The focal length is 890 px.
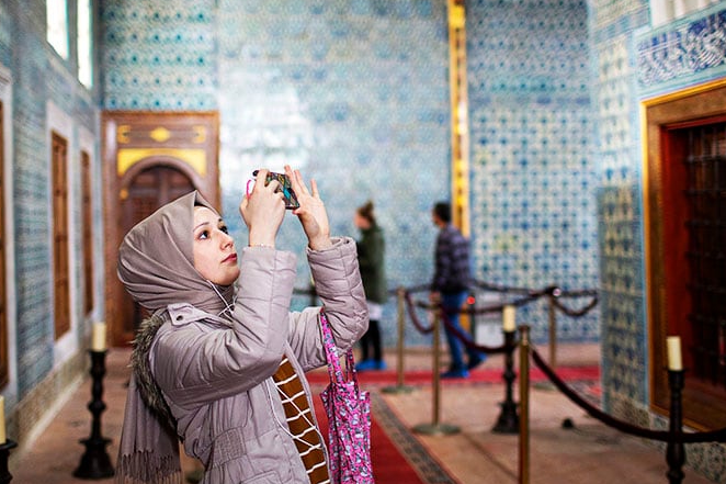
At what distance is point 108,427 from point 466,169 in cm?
551

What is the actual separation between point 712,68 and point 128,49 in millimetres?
6853

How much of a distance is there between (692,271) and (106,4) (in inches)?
279

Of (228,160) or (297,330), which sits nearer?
(297,330)

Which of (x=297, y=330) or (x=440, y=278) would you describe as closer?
(x=297, y=330)

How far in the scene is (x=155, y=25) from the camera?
391 inches

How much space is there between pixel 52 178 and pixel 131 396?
192 inches

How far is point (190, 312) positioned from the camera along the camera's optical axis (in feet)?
6.65

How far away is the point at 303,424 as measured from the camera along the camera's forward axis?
82.9 inches

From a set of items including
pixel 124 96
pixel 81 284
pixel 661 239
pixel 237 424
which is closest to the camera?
pixel 237 424

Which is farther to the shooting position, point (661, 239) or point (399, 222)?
point (399, 222)

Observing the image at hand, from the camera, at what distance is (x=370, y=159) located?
10333mm

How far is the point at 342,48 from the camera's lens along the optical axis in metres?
10.3

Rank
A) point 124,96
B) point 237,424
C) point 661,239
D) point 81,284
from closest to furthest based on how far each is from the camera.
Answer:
point 237,424 < point 661,239 < point 81,284 < point 124,96

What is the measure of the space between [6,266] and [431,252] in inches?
240

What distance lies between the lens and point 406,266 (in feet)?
34.2

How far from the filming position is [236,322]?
1869mm

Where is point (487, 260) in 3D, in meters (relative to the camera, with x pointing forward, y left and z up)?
(10.50, -1.45, -0.22)

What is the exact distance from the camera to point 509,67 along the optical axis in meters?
10.6

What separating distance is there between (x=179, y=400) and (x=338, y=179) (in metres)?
8.35

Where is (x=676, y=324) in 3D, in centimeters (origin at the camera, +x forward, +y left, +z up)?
(558, -192, -50)

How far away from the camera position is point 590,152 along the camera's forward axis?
6.60 m

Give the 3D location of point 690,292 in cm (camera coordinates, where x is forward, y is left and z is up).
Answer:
(561, -202, -31)
